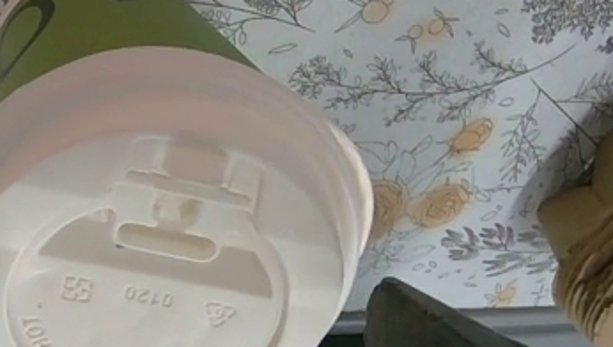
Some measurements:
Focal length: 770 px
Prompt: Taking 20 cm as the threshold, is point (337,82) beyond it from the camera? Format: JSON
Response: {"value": true}

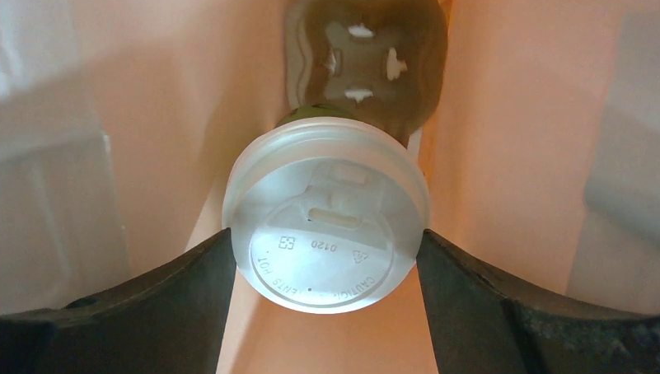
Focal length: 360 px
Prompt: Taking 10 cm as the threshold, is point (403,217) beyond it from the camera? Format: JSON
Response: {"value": true}

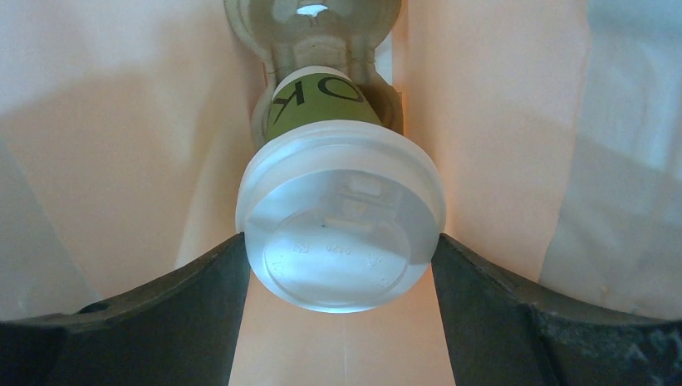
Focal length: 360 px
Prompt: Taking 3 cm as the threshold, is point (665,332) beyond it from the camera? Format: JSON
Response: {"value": true}

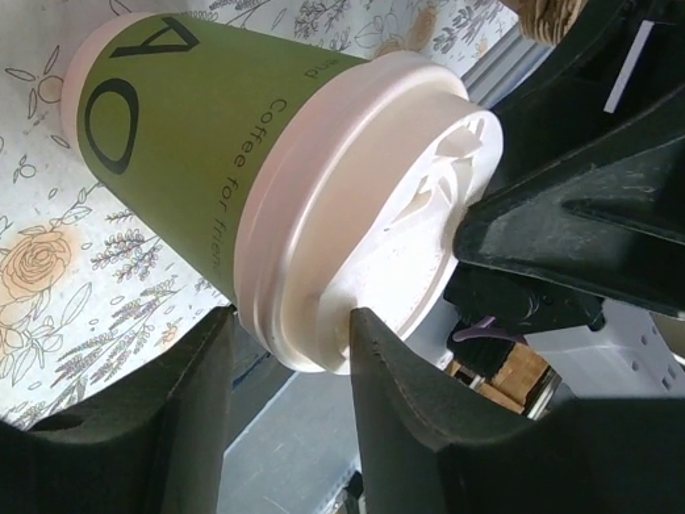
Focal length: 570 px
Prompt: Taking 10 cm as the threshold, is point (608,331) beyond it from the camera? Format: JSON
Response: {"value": true}

